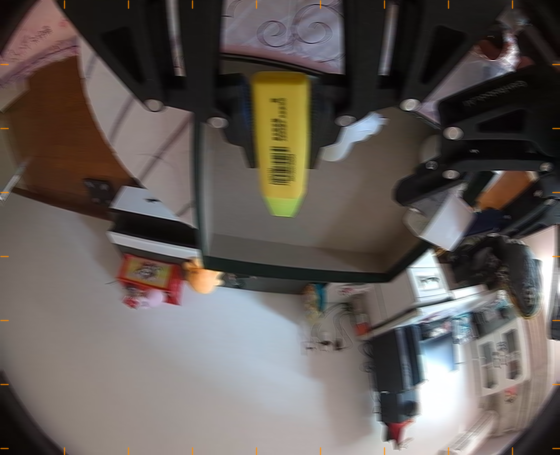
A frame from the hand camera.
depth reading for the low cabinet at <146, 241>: 85.2 cm
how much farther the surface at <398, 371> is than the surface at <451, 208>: 67.4 cm
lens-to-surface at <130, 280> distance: 85.5 cm
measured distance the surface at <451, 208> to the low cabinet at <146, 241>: 106.2 cm
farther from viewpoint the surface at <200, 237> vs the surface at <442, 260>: the surface at <442, 260>
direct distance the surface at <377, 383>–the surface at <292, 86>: 140.9 cm
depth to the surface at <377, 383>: 87.4 cm
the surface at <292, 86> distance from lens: 7.0 cm
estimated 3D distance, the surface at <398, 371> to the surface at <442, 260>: 150.3 cm
